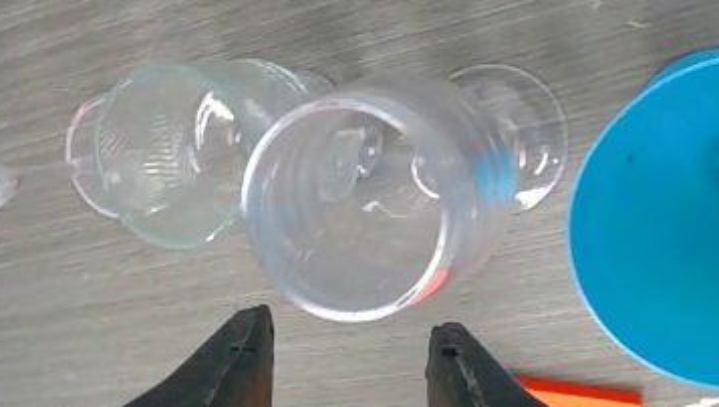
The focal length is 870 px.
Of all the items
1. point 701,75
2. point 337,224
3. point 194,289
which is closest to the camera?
point 701,75

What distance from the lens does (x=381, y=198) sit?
246 millimetres

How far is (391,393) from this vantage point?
428 millimetres

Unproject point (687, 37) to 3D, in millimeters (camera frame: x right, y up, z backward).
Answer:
(133, 67, -353)

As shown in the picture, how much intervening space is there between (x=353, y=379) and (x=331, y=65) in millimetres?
155

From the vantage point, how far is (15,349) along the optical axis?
0.51 meters

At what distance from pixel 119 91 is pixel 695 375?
0.22 m

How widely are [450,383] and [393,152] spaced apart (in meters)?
0.13

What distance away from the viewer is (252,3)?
1.373ft

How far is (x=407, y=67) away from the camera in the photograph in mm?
397

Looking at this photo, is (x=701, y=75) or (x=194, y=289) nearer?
(x=701, y=75)

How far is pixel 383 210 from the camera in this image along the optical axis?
0.24 m

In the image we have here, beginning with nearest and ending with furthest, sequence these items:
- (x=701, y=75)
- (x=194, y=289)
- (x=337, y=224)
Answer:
(x=701, y=75), (x=337, y=224), (x=194, y=289)

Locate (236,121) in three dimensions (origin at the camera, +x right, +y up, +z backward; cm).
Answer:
(-4.3, 2.8, -30.6)

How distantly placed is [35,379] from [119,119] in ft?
0.81

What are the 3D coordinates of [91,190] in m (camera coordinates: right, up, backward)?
(-0.144, 0.007, -0.470)

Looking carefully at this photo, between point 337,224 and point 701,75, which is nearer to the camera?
point 701,75

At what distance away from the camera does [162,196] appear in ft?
1.12

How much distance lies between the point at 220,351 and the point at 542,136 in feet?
0.93

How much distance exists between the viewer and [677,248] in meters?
0.28

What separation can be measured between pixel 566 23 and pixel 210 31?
0.17 meters

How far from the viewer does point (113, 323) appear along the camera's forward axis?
1.580 ft
